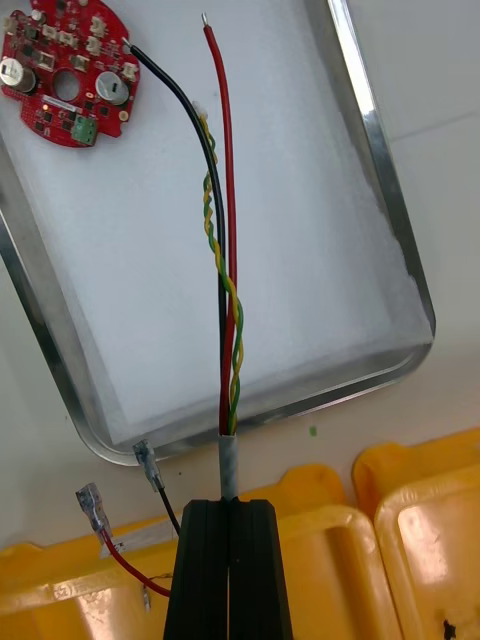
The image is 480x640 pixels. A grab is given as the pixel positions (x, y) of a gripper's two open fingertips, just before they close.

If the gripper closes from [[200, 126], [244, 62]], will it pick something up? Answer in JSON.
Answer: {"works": false, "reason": "slips"}

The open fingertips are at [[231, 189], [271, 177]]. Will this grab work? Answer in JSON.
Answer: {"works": false, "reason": "slips"}

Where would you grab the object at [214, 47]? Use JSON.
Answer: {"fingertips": [[191, 70], [252, 118]]}

